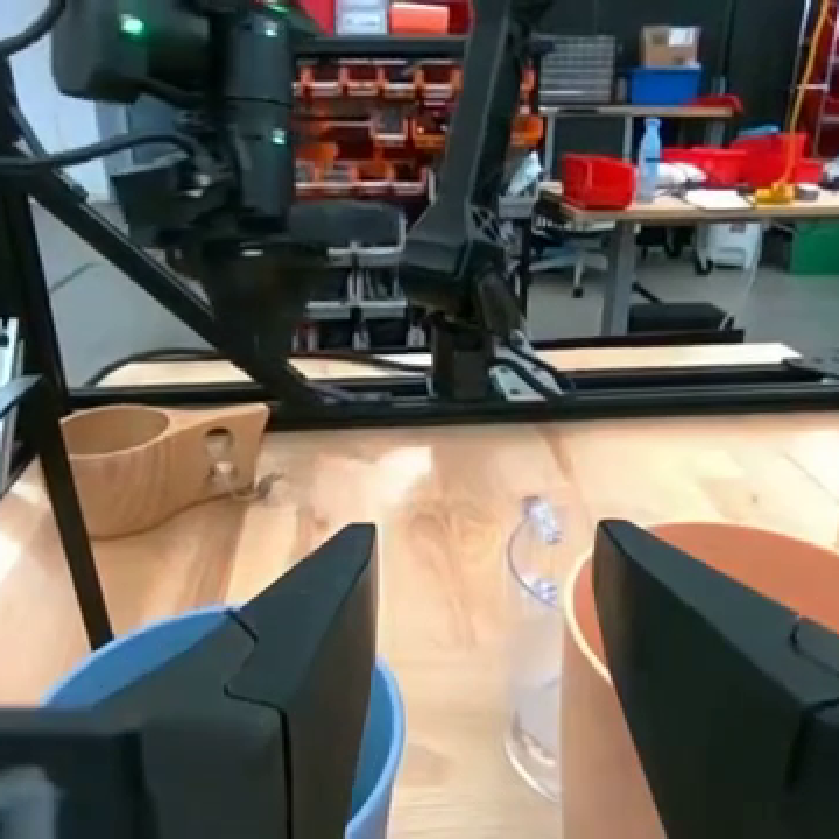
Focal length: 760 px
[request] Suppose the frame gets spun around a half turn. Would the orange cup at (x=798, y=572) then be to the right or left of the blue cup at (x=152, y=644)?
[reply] left
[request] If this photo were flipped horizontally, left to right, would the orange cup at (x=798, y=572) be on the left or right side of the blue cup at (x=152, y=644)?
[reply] left
